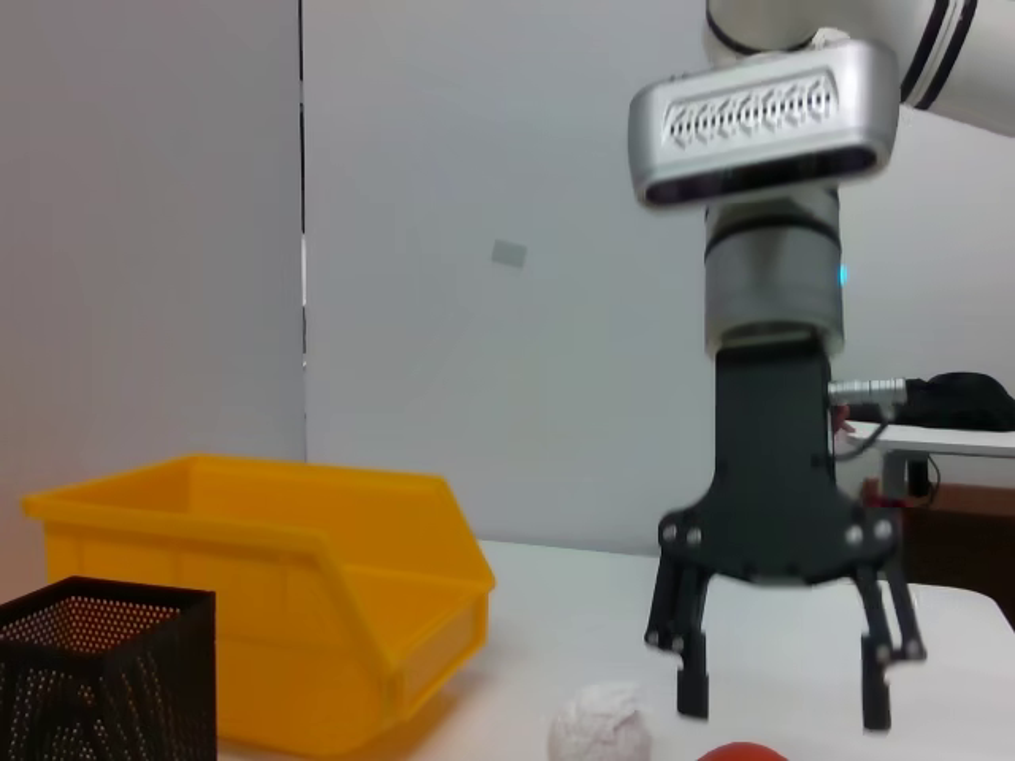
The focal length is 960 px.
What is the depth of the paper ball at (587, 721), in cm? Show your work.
Real size ≈ 4.7 cm
Edge pixels: (552, 721), (646, 721)
Apparent size = 646 - 552 = 94 px
Depth = focal length × real size / apparent size = 960 × 4.7 / 94 = 48.0 cm
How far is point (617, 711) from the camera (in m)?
0.491
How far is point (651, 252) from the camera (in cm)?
82.4
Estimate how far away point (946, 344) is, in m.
2.555
